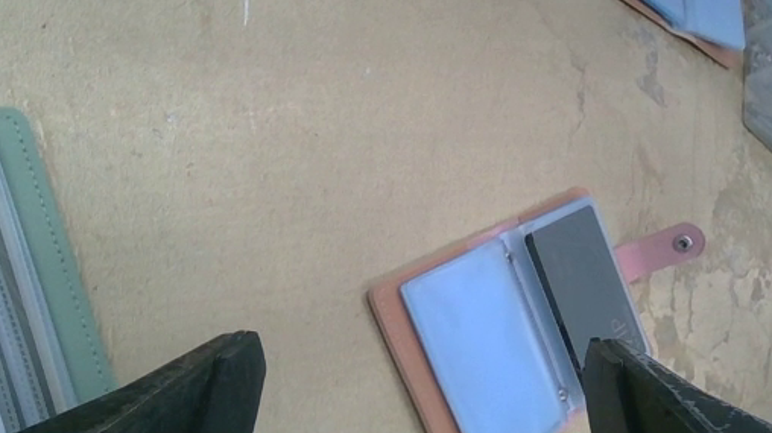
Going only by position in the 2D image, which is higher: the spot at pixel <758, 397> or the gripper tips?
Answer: the gripper tips
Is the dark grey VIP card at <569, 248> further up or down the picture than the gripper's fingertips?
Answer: up
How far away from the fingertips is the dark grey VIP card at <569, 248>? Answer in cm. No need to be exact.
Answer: 19
